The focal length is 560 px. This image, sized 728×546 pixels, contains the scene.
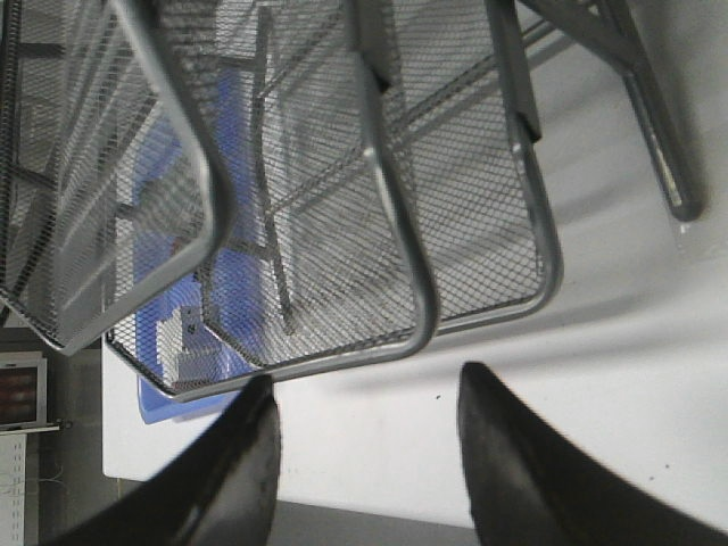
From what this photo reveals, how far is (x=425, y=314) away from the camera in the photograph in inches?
5.72

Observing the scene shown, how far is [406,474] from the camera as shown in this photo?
308 millimetres

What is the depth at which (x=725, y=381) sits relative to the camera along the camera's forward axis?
187mm

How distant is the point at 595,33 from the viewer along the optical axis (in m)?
0.19

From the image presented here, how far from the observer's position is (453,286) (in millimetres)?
285

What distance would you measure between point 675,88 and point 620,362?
103 mm

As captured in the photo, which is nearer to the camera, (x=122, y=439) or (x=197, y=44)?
(x=197, y=44)

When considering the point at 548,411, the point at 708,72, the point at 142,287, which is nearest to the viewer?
the point at 142,287

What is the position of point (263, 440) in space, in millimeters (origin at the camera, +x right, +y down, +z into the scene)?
(-17, 31, 96)

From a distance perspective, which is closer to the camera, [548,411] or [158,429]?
[548,411]

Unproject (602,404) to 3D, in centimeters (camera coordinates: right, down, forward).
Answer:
(9.5, 5.7, 22.1)

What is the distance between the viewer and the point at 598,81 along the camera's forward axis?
0.755ft

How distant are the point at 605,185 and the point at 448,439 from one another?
0.475ft

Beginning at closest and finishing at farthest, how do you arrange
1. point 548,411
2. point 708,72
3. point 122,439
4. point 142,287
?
point 142,287, point 708,72, point 548,411, point 122,439

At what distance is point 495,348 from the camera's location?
0.27 metres

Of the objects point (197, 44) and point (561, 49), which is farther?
point (561, 49)

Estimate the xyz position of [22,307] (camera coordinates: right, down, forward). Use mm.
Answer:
(-180, 25, 300)

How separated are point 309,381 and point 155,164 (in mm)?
247

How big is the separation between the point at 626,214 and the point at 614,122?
0.04 meters

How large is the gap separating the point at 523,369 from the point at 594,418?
37mm

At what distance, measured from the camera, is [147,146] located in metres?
0.19

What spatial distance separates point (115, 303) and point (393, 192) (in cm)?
11.3

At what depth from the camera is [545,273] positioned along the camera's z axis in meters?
0.18
